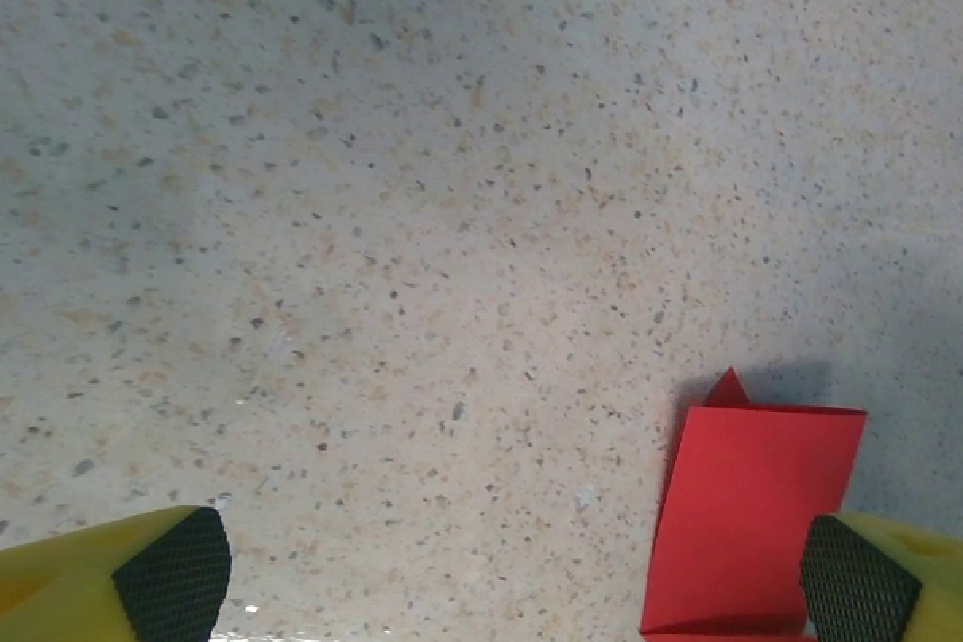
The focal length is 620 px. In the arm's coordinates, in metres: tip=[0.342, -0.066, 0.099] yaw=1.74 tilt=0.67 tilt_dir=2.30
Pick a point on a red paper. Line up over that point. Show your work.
Red paper: at (757, 467)
Where the gripper would land: (333, 401)
Error right in the picture ≈ 0.162 m
Error up in the picture ≈ -0.049 m
Picture right, in the arm's axes = (cos(yaw), sin(yaw)) = (cos(1.74), sin(1.74)) = (-0.168, 0.986)
Picture up, in the arm's axes = (-sin(yaw), cos(yaw)) = (-0.986, -0.168)
Move = error right × picture right + error up × picture up = 0.162 × (-0.168, 0.986) + (-0.049) × (-0.986, -0.168) = (0.021, 0.168) m
Target = tip + move = (0.342, -0.066) + (0.021, 0.168) = (0.363, 0.102) m
Distance to move = √(0.021² + 0.168²) = 0.169 m
Lined up already (within 0.02 m)? 0.169 ≥ 0.02, so no
